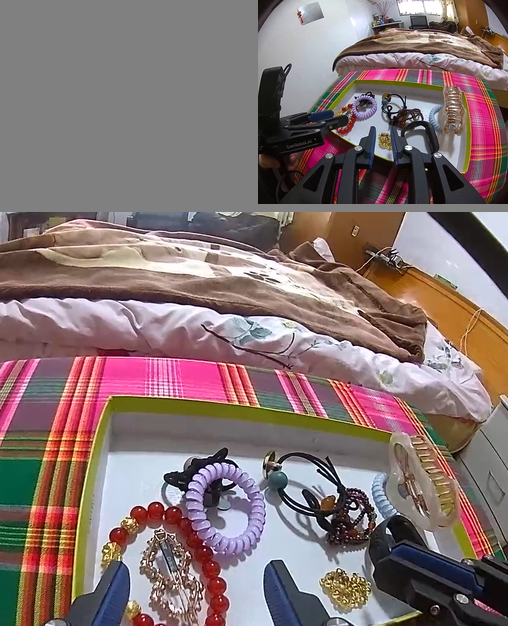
Comparing the spot at pixel x=397, y=284 and the gold filigree clip at pixel x=172, y=577, the smaller distance from the camera belongs to the gold filigree clip at pixel x=172, y=577.
The scene depth at the spot at pixel x=330, y=623 is 2.7 inches.
Taking depth into account, the spot at pixel x=188, y=527 and the gold filigree clip at pixel x=172, y=577 are 1.1 inches apart.
distance from the spot at pixel x=335, y=494 to the spot at pixel x=330, y=623 is roughly 6.3 inches
The distance separating the spot at pixel x=53, y=351 and the spot at pixel x=227, y=523 is roughly 19.4 inches.
